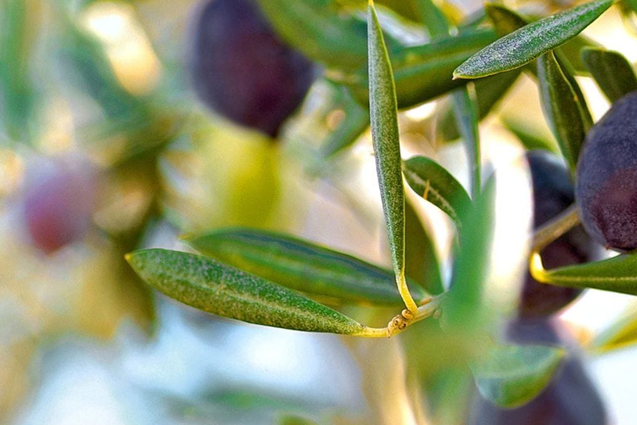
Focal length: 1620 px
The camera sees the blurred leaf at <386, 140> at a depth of 6.7 inches.
